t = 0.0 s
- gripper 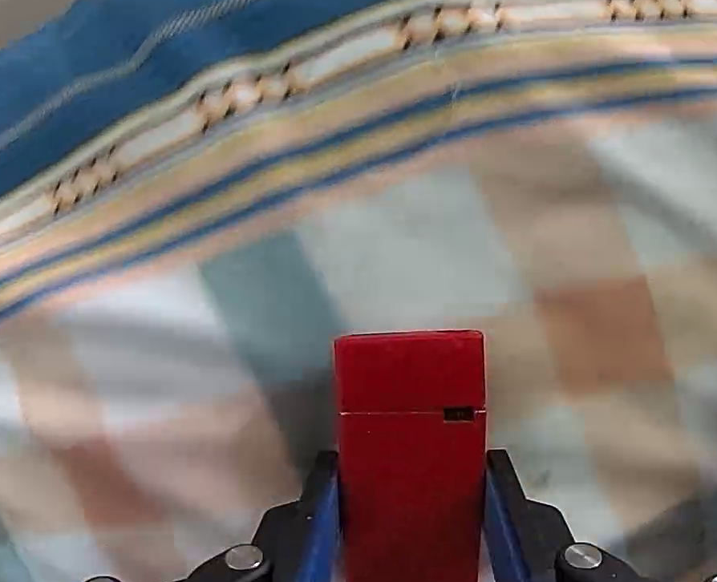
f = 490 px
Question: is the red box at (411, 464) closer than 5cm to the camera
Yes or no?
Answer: no

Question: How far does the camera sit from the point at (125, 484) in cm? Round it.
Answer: 11

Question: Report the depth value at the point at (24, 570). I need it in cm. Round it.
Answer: 11

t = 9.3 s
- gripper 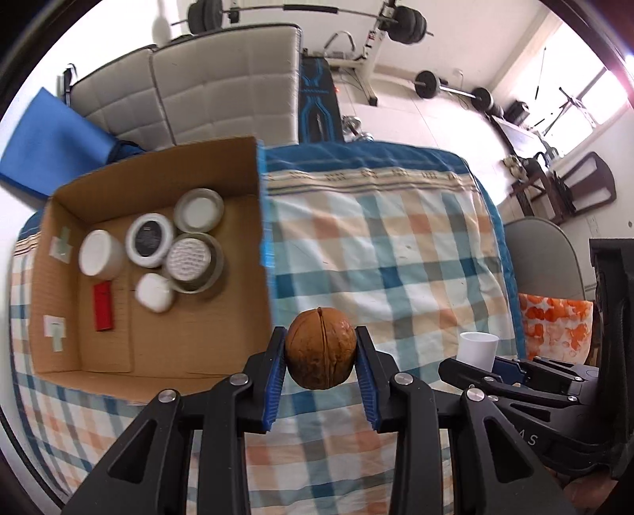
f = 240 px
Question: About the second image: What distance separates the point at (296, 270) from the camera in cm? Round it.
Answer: 29

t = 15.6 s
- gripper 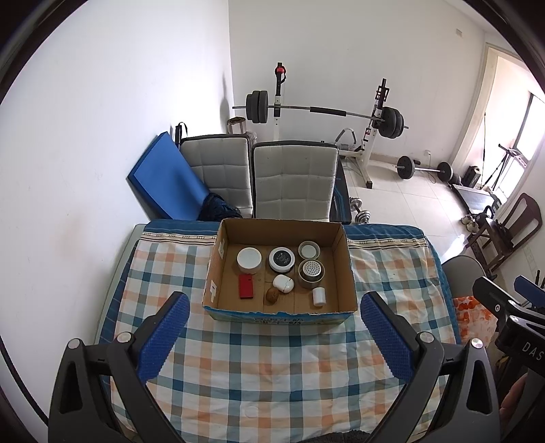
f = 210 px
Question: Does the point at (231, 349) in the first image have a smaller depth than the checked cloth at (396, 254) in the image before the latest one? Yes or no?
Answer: yes

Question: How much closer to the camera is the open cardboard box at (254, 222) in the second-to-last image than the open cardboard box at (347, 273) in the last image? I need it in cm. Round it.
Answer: 17

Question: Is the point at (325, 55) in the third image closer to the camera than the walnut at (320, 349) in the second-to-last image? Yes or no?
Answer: no

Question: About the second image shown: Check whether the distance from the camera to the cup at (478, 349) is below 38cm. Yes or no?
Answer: yes

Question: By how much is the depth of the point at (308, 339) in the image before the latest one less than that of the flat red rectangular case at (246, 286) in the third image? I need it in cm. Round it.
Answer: 41

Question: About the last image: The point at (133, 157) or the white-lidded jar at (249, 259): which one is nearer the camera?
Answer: white-lidded jar at (249, 259)

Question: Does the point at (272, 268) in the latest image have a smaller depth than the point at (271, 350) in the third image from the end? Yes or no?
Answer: no

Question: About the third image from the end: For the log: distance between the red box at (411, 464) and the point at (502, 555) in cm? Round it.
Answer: 3

